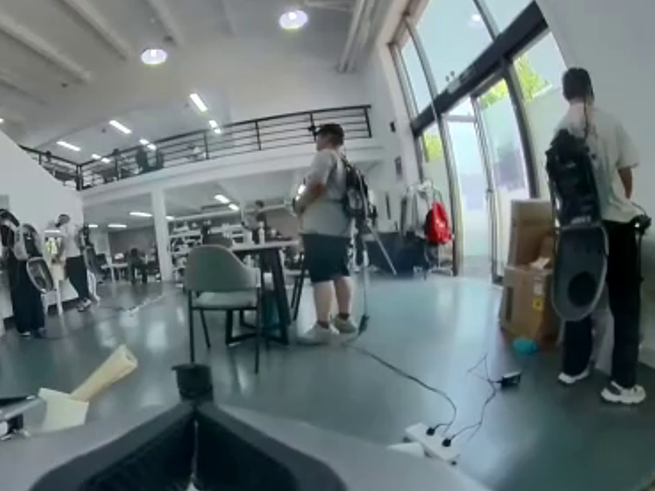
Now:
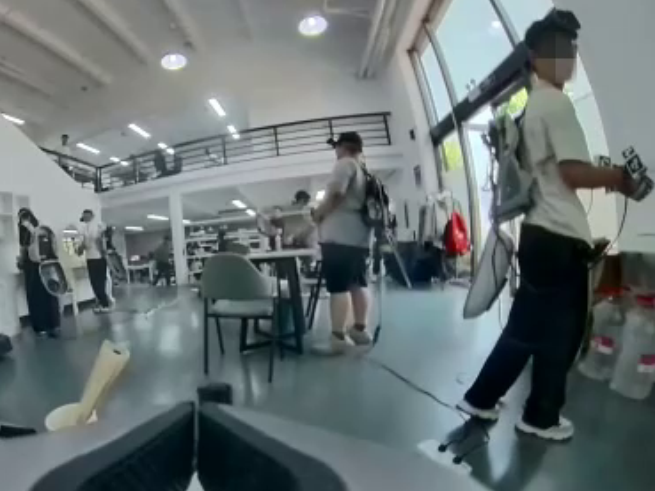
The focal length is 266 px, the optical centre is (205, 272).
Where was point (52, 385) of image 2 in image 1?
[40, 386]
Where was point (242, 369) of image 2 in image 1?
[228, 362]
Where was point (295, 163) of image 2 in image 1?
[277, 157]
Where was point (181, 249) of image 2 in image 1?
[165, 245]
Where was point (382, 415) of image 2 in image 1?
[370, 401]
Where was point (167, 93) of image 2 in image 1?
[148, 88]
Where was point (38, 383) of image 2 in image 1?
[25, 384]
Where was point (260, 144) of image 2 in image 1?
[241, 138]
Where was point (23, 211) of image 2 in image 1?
[2, 212]
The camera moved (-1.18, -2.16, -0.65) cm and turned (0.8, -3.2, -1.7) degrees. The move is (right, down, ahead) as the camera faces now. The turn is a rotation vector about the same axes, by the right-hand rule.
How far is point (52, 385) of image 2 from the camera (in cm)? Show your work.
Same point in image 1: (40, 386)
Lens distortion: too large to triangulate
Depth by eye ≈ 163.1 cm
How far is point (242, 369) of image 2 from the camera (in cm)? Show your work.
Same point in image 1: (228, 362)
Lens distortion: small
Corrected for the turn = (228, 362) rotated by (-0.8, 3.2, 1.7) degrees = (240, 368)
Parallax in x = 240 - 242 = -2 px, too small to triangulate
Depth by eye ≈ 174.0 cm
